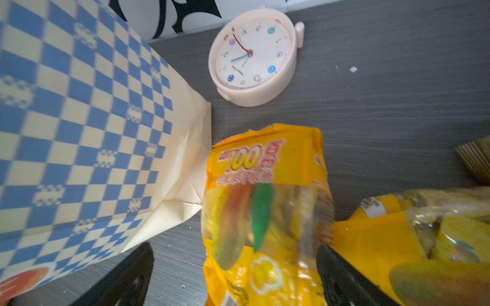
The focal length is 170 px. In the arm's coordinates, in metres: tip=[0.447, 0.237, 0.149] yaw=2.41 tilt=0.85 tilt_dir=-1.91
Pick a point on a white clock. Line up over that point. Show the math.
White clock: pixel (252, 53)
Going straight down, the gripper lands at: (274, 229)
Error right in the picture: about -0.007 m
Error up in the picture: about 0.219 m
Picture right, in the arm's axes = (cos(yaw), sin(yaw)) = (cos(2.41), sin(2.41)) = (-0.744, 0.668)
Picture up, in the arm's axes = (-sin(yaw), cos(yaw)) = (-0.668, -0.744)
Move = error right * picture right + error up * picture up = -0.007 * (-0.744, 0.668) + 0.219 * (-0.668, -0.744) = (-0.141, -0.168) m
Goal = tip + move = (0.447, 0.237) + (-0.141, -0.168) = (0.306, 0.069) m
Length of the move = sqrt((-0.141)^2 + (-0.168)^2) = 0.219 m
Lined up before moving (within 0.02 m)? 0.219 >= 0.02, so no
